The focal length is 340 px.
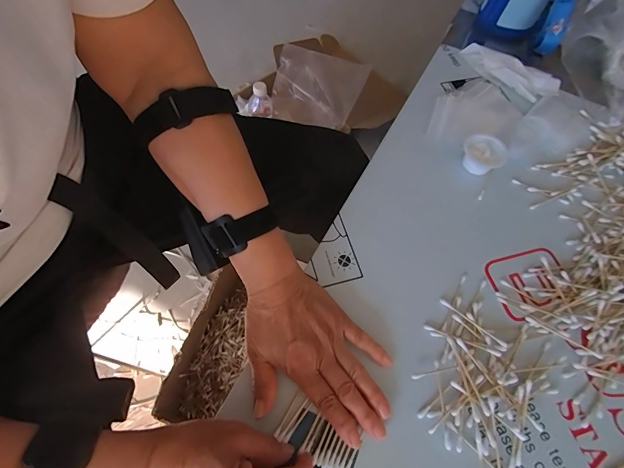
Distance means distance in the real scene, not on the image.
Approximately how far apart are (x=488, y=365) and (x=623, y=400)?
0.430 ft

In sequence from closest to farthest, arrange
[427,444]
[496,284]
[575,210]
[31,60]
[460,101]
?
[31,60] → [427,444] → [496,284] → [575,210] → [460,101]

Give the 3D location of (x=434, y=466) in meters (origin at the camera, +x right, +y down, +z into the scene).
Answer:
(0.107, 0.203, 0.295)

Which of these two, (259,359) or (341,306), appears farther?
(341,306)

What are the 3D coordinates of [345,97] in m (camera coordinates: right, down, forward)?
(0.096, -0.386, 0.955)

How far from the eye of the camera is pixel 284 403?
0.31 metres

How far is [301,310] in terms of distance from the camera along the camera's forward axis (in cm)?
31.7

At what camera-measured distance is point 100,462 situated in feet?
0.70

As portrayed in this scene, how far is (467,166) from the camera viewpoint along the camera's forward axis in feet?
1.43

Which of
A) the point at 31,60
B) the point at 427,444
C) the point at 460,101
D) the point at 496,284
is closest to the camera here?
the point at 31,60

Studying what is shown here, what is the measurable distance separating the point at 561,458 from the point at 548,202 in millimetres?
280

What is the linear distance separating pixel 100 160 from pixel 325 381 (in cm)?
28.8

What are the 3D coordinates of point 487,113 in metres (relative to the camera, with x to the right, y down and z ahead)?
(0.243, -0.167, 0.468)

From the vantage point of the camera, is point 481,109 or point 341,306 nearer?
point 341,306

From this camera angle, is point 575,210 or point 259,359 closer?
point 259,359

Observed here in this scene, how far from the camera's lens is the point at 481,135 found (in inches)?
17.03

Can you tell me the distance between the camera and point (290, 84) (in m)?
1.02

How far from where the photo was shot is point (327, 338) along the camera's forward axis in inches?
12.33

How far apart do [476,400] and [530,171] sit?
0.30m

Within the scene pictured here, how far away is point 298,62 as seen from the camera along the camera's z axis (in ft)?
3.33

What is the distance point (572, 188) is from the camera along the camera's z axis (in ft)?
1.42

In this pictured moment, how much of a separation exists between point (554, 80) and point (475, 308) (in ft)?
1.28

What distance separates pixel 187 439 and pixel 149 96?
0.834ft
